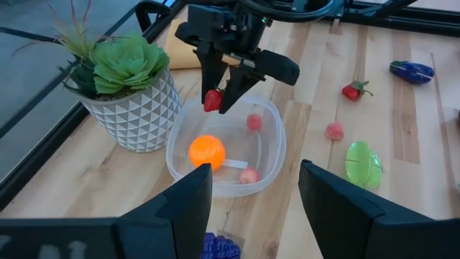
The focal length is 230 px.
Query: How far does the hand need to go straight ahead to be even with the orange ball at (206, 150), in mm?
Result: 208 millimetres
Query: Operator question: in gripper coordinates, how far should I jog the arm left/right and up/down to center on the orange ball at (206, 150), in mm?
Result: 48 millimetres left, 84 millimetres down
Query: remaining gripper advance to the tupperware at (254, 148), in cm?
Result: 25.8 centimetres
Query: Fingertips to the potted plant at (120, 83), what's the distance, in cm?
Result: 24.3 centimetres
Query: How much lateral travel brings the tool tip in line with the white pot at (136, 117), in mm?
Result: 143 millimetres left
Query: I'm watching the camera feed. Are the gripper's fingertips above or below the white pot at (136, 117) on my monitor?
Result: below
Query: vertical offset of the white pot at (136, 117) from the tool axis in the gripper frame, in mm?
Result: 36 millimetres down
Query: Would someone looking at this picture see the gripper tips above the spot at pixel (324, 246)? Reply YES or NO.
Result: YES
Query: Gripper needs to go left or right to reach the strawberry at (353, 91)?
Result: right
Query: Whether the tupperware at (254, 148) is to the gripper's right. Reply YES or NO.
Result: YES
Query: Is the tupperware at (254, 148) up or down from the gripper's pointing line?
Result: down
